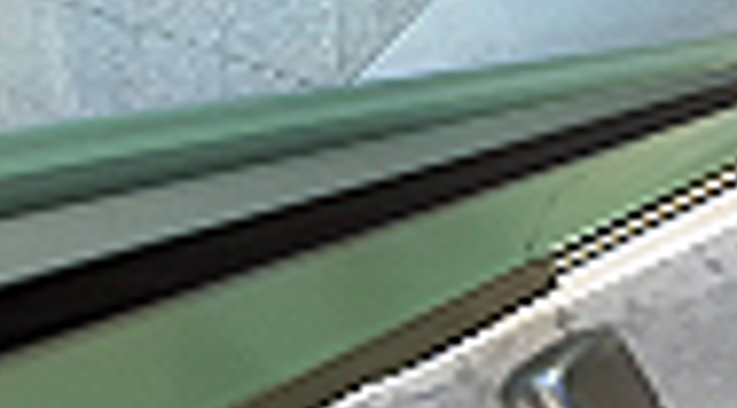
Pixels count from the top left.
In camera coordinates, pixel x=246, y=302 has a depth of 179 mm.
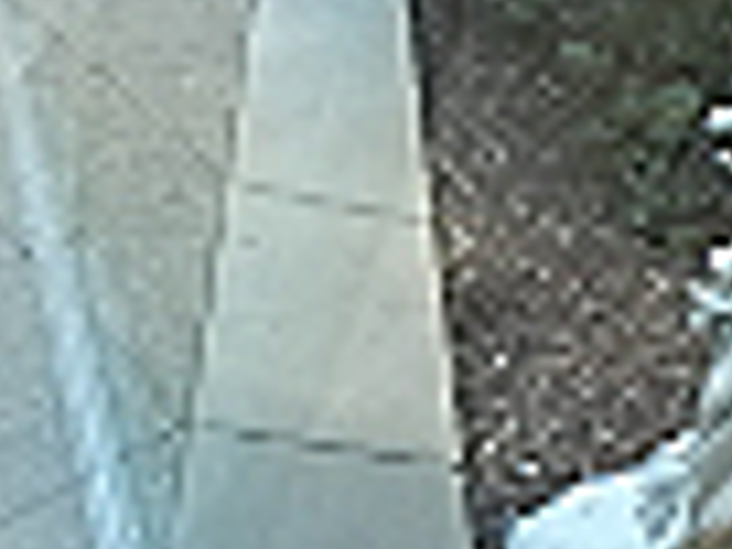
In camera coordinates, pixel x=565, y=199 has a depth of 2178 mm.
